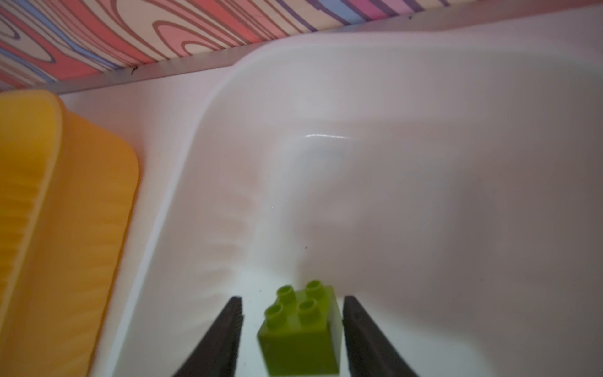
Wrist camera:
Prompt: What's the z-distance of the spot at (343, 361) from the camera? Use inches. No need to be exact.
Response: 5

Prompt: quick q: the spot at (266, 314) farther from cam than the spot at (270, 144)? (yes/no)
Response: No.

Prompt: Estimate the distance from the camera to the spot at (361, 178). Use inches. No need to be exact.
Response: 5

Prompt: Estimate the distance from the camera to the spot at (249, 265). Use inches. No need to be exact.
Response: 6

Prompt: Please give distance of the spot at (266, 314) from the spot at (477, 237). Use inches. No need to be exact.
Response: 4

